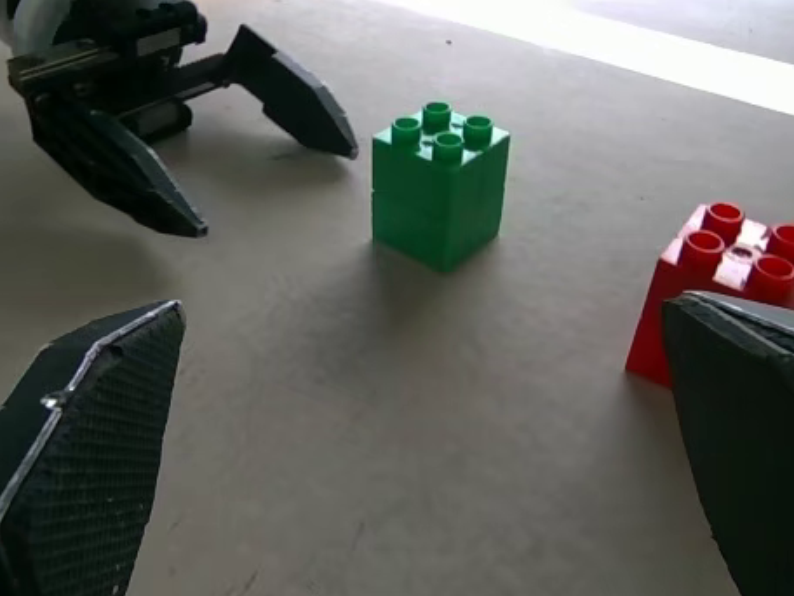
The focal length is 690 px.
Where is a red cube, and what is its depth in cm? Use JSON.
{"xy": [726, 253], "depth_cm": 17.0}
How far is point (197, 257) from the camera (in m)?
0.230
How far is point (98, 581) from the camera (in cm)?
7.1
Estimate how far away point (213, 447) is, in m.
0.168
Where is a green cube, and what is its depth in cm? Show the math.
Position in the image: (439, 161)
Edges: (427, 264), (445, 104)
Apparent span = √((445 − 427)² + (264 − 104)²) = 161 px
Real span ≈ 5.1 cm
Distance from the camera = focal length × real span ÷ apparent span = 690 × 5.1 ÷ 161 = 21.9 cm
